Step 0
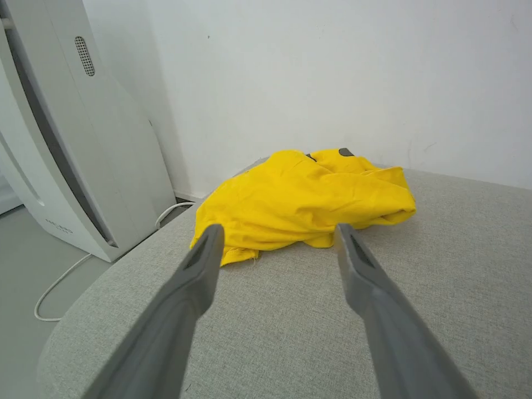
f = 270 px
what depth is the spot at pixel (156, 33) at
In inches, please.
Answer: approximately 31.1 inches
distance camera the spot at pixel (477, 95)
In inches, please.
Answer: approximately 18.9 inches
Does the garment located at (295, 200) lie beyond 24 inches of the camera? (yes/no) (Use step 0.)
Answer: no
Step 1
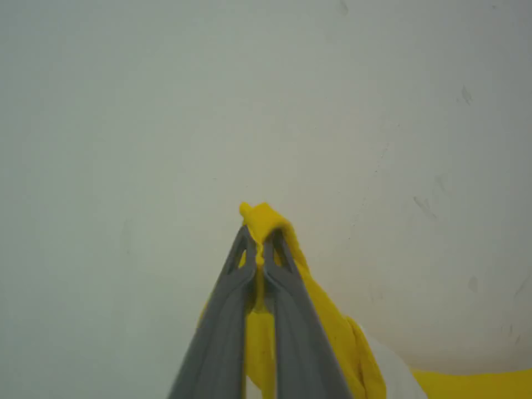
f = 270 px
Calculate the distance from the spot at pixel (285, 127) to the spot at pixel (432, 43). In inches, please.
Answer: approximately 5.5 inches
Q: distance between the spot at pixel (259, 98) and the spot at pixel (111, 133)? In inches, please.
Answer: approximately 4.8 inches
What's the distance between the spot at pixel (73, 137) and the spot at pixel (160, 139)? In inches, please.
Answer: approximately 2.7 inches
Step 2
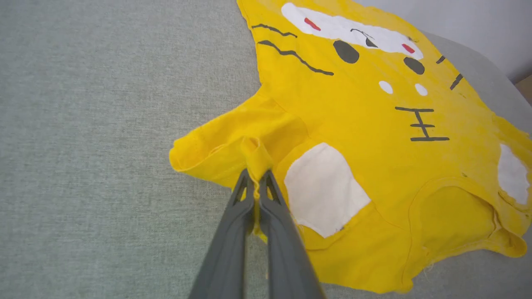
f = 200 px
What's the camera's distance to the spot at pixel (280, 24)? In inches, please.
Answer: approximately 9.0 inches
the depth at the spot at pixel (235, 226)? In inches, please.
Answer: approximately 2.7 inches
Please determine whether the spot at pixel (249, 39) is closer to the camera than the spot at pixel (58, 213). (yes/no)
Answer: no
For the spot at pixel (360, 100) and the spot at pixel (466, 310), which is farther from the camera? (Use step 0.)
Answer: the spot at pixel (360, 100)
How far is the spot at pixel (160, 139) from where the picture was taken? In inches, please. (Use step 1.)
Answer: approximately 8.6 inches
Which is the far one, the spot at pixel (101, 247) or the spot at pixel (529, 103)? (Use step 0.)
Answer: the spot at pixel (101, 247)
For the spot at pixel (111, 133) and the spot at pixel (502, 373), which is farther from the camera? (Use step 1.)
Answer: the spot at pixel (502, 373)
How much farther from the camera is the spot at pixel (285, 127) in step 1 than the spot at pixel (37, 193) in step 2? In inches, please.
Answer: 4.2 inches
